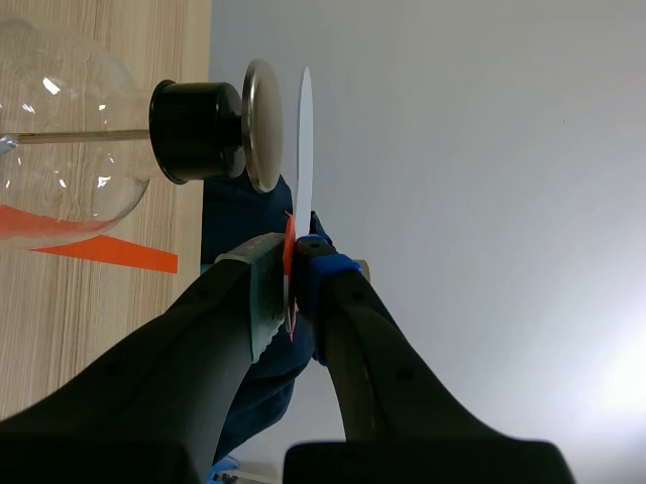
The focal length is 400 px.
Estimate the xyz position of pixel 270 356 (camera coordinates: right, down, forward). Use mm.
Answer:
(-78, 153, 516)

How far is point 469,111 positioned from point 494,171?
16.9 centimetres

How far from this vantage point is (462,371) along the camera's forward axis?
143.0 centimetres

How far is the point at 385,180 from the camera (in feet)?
3.304

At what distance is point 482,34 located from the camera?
2.801 feet

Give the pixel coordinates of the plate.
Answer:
(261, 125)

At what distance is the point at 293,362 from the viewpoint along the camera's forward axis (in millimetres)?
534

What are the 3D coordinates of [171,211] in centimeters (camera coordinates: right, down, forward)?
(-15.8, -2.8, 39.3)

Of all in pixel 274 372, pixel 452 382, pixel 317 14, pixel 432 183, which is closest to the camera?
pixel 274 372

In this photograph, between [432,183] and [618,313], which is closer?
[432,183]

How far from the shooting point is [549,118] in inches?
36.54

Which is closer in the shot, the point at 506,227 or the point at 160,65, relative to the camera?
the point at 160,65

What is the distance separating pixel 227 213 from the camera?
527mm

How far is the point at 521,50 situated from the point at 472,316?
76.9 cm

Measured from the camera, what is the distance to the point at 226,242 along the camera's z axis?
524 mm

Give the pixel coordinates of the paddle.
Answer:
[304,132]

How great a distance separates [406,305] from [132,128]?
117.0cm

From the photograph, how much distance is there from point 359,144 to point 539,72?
0.436 metres

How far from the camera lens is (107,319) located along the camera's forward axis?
292 millimetres
